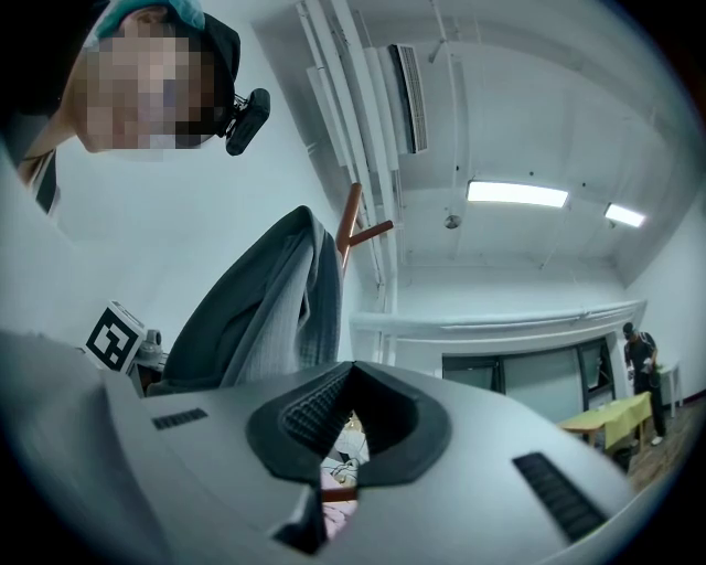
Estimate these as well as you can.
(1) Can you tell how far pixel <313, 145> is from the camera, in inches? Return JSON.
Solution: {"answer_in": 42.6}
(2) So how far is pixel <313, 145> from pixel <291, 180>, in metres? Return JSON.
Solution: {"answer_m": 0.501}
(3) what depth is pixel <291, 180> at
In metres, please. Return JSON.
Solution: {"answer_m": 0.899}
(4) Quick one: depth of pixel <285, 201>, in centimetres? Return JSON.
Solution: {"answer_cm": 86.5}
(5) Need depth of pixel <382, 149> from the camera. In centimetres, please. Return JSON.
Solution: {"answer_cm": 100.8}
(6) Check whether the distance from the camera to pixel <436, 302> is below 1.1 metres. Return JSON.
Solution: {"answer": false}
